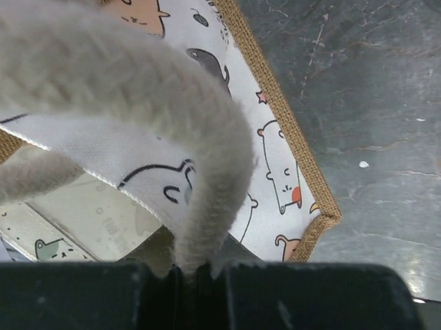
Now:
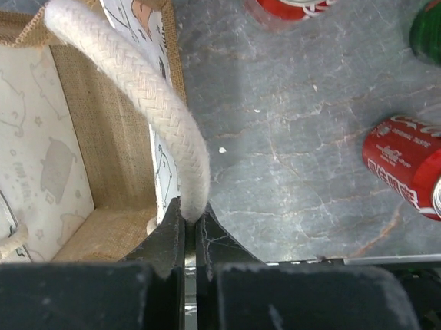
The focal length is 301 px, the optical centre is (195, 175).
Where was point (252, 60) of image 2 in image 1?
[424, 54]
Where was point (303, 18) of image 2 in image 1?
out of view
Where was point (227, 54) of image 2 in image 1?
[385, 49]
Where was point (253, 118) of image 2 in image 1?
[412, 129]
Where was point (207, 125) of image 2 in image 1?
[347, 135]
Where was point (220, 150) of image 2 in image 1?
[361, 164]
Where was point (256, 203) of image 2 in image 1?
[402, 229]
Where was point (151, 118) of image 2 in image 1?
moved
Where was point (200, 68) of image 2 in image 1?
[346, 68]
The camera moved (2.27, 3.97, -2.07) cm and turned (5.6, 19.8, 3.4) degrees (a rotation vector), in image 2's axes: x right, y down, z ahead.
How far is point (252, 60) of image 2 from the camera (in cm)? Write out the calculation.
Same point in image 1: (424, 54)
Lens distortion: small
With the camera's turn undone = (424, 54) rotated by (-5.6, -19.8, -3.4) degrees = (281, 95)
Parallax in y = 95 - 60 = 35 px
Pixels from centre = 95 - 175 = -80 px
Depth = (focal length * move down - pixels from centre * move ahead) / parallax = (301 * 3.97 - (-80) * (-2.07)) / 35 = (1194.97 - 165.6) / 35 = 1029.37 / 35 = 29.4 cm
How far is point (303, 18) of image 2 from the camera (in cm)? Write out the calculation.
Same point in image 1: out of view, so can't triangulate
Depth: about 18.6 cm
